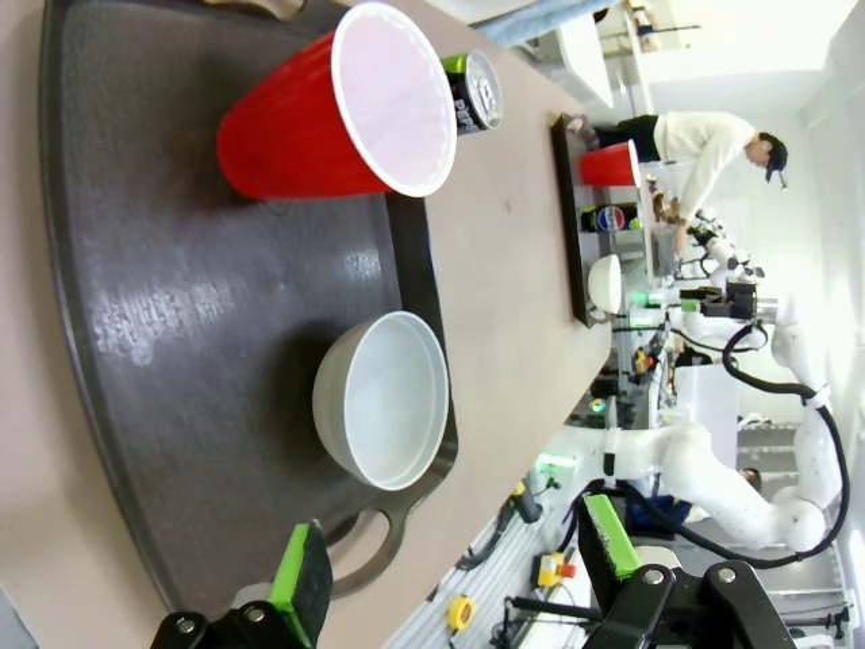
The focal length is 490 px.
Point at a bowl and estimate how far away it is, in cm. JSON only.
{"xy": [380, 392], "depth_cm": 35.2}
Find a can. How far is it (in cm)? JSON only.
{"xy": [476, 88], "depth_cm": 32.8}
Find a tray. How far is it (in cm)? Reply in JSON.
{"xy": [208, 298], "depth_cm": 24.2}
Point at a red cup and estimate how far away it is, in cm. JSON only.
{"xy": [611, 165], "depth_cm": 90.7}
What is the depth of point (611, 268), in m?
0.889
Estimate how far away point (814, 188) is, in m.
3.382
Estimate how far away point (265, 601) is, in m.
0.088
